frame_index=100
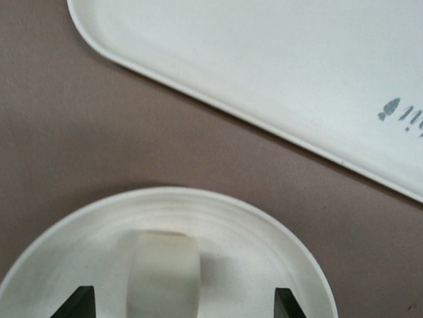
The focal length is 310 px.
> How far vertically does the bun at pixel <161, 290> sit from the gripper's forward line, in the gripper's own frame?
1.6 cm up
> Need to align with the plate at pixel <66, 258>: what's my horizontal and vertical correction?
6.6 cm to the left / 2.4 cm up
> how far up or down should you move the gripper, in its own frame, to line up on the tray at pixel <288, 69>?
13.0 cm up
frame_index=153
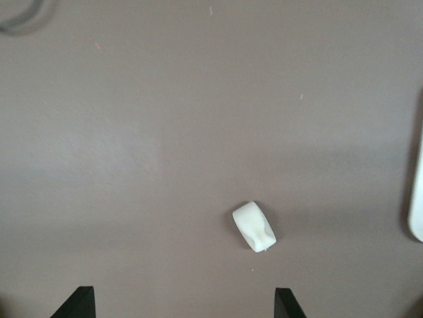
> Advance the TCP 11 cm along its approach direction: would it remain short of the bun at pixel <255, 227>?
yes
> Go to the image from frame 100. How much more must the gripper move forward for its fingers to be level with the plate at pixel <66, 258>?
approx. 0.6 cm
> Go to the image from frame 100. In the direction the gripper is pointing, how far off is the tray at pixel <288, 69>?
approx. 2.1 cm
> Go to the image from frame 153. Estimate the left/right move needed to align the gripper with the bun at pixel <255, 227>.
7.6 cm to the right
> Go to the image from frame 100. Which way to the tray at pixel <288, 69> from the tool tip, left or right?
right
